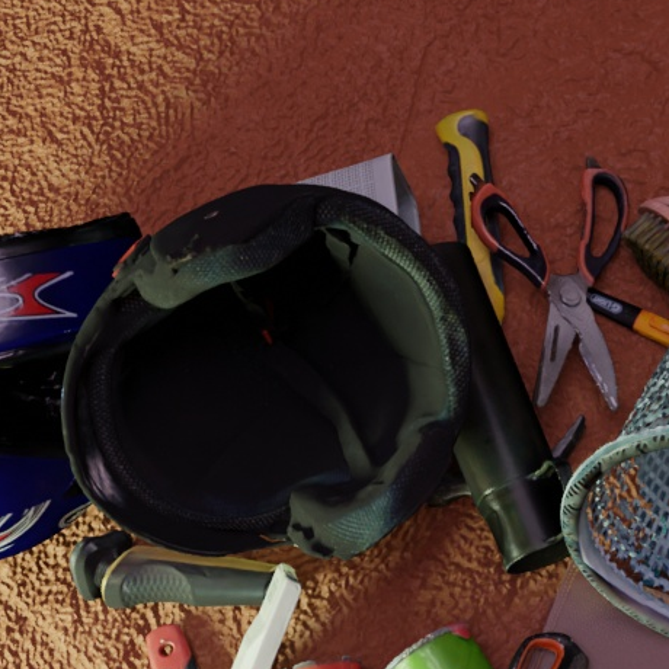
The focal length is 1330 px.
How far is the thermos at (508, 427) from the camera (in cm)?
95.9
